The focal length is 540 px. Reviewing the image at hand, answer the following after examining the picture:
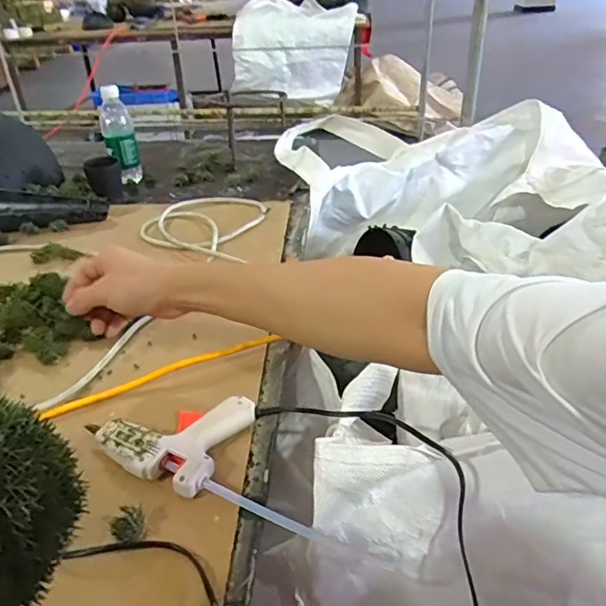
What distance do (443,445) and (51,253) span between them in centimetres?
69.1

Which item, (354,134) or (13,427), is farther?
(354,134)

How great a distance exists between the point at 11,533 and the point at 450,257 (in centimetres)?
85.8

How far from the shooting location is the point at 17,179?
108.7cm

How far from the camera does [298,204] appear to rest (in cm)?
101.1

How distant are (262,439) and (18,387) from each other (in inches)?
11.36

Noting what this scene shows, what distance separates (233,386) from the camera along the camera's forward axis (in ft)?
1.944

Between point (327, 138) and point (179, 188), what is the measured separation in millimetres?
419

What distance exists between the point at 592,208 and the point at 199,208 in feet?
2.114

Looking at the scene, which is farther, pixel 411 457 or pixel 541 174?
pixel 541 174

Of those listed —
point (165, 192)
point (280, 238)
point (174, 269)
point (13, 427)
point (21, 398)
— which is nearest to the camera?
point (13, 427)

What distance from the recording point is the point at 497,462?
43.3cm

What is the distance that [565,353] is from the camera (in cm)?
29.1

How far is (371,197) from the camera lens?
1.219m

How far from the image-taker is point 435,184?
1.313 m

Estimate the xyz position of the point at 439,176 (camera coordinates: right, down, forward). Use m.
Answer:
(0.329, -0.305, 1.304)

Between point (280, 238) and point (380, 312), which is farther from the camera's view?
point (280, 238)

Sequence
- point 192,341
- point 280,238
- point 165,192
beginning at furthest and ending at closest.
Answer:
point 165,192
point 280,238
point 192,341

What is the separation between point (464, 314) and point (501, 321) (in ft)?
0.108

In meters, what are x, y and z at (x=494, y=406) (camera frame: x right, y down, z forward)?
(0.129, 0.070, 0.364)

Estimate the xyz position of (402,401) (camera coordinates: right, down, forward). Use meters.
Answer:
(0.116, 0.115, 0.632)

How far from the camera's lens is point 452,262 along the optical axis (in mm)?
948

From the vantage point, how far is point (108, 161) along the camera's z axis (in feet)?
3.653
